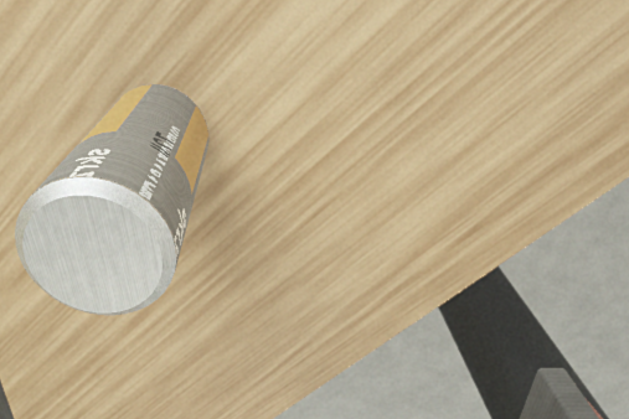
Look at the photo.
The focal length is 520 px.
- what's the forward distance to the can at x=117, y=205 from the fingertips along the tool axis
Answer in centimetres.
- 7.3 cm
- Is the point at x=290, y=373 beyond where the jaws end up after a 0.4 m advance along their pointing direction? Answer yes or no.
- No
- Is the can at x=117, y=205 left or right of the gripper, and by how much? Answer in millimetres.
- 47 mm to the left
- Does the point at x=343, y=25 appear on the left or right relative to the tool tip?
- Right
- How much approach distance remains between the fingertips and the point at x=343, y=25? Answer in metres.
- 0.208 m
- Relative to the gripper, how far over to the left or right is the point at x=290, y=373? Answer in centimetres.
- 1.6 cm to the right
